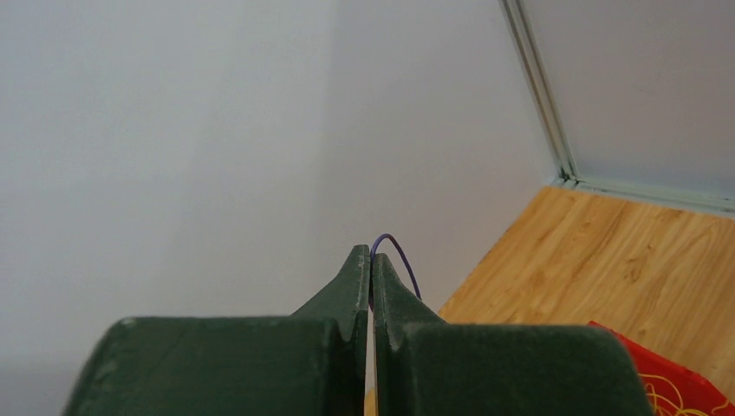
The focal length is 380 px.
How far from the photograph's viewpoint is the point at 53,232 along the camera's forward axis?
1.417 ft

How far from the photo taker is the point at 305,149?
0.572 metres

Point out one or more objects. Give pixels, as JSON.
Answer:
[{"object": "purple cable", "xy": [401, 254]}]

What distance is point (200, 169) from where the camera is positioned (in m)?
0.500

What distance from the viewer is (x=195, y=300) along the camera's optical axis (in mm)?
535

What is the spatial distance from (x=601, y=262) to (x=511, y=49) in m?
0.450

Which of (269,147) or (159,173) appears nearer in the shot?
(159,173)

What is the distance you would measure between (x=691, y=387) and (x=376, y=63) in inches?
23.90

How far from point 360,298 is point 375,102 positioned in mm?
562

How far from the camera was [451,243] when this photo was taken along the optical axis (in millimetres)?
783

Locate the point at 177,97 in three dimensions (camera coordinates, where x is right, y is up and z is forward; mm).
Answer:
(-247, 144, 466)

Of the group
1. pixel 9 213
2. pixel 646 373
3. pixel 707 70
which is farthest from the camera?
pixel 707 70

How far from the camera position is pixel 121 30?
42.2 centimetres

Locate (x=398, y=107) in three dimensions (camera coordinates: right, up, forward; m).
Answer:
(0.041, 0.178, 0.643)

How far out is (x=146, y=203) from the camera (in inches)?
18.71

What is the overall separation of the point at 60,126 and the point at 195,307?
28.0 centimetres

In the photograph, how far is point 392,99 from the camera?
63.3 cm

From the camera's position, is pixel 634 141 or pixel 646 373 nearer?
pixel 646 373
